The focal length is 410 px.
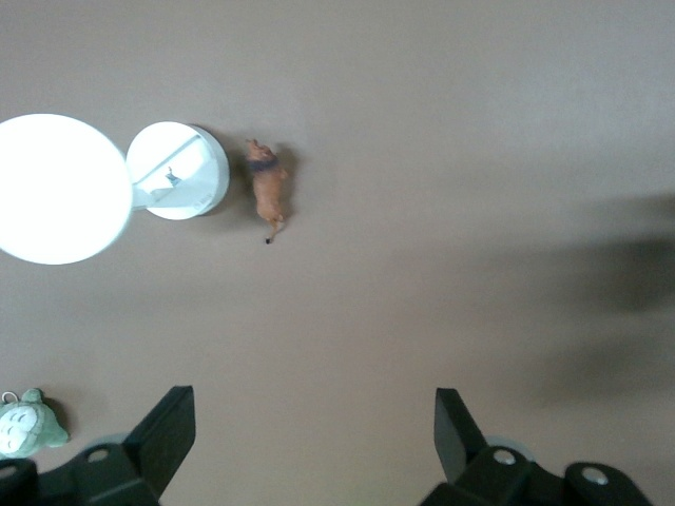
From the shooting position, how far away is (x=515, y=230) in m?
0.504

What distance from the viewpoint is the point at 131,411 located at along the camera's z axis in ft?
2.046

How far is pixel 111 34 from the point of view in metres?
0.497

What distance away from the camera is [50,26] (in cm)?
50.2

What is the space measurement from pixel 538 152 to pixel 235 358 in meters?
0.480

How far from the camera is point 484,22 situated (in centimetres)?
45.5

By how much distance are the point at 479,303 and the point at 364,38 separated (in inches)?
13.91

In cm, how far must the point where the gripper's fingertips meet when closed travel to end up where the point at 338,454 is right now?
49.8

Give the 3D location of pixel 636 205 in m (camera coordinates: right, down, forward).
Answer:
(0.353, -0.063, 0.484)

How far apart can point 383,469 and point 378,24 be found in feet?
1.964

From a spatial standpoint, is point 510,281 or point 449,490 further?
point 510,281

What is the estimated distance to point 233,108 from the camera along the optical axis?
0.503 m

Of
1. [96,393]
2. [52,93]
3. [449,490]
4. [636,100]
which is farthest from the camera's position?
[96,393]

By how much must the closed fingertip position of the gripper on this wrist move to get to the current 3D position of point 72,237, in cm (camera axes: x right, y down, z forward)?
(-20.4, -7.8, 15.9)

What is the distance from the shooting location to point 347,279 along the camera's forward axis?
0.540 m

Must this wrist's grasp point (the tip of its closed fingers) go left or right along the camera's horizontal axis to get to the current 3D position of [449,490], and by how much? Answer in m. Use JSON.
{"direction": "right", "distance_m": 0.033}

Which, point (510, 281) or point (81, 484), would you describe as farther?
point (510, 281)

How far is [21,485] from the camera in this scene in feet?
0.313

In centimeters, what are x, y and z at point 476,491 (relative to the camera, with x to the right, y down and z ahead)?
(3.0, 5.2, 8.9)

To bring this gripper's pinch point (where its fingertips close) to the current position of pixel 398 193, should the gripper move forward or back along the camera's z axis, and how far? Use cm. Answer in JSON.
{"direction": "forward", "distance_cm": 34.4}

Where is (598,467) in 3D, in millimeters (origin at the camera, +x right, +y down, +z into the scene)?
(62, 50, 97)

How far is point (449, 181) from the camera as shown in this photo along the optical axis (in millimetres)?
499

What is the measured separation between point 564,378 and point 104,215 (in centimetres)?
57.0

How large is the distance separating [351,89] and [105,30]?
0.311 metres

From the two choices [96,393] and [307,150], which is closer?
[307,150]

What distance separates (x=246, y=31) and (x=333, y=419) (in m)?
0.525

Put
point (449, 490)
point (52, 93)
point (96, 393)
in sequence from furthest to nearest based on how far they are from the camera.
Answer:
point (96, 393) > point (52, 93) > point (449, 490)
